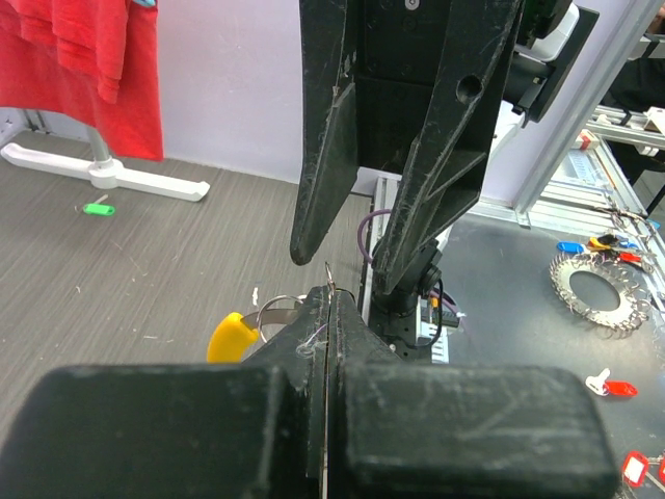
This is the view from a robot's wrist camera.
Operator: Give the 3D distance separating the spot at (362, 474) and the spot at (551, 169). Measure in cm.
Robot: about 83.4 centimeters
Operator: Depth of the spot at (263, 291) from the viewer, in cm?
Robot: about 60.7 centimeters
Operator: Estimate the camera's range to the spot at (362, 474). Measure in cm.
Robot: about 3.2 centimeters
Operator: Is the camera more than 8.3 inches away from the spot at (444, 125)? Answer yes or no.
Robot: no
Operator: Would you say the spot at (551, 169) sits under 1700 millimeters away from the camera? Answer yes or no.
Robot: yes
